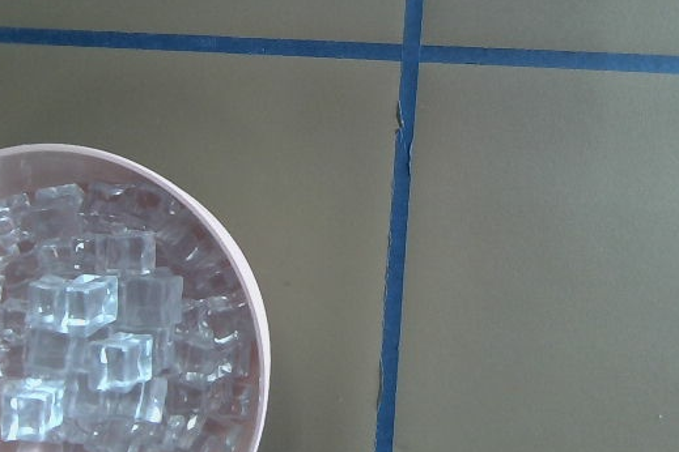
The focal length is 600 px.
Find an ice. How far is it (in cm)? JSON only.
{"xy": [32, 405], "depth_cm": 31.0}
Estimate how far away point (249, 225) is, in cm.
36.0
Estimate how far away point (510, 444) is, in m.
0.344
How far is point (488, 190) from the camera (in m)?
0.349
